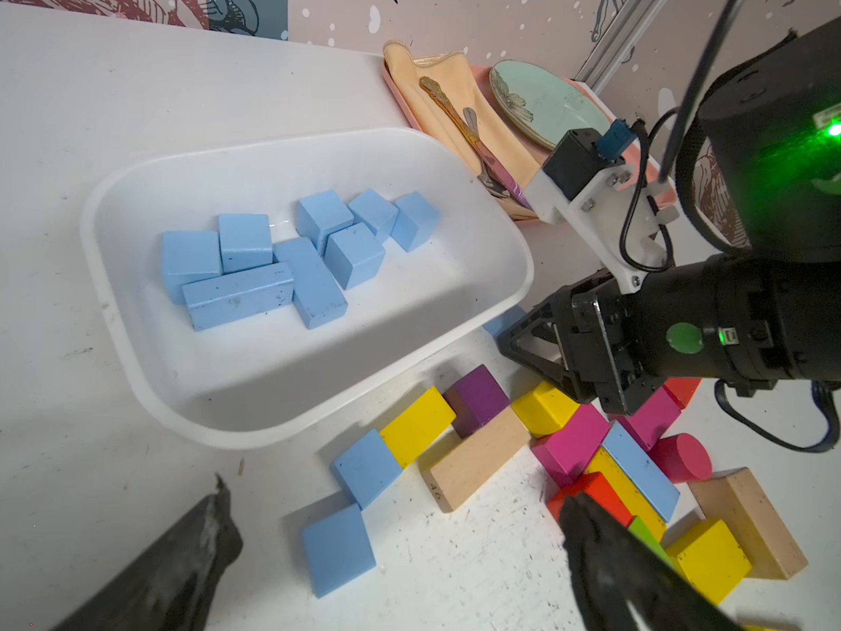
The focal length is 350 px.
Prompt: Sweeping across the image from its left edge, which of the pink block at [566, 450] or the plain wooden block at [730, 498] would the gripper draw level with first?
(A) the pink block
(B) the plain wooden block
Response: A

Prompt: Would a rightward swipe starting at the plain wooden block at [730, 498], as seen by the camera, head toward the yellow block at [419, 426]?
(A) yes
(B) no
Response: B

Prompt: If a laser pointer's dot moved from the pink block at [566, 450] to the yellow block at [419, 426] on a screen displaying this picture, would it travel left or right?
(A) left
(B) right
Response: A

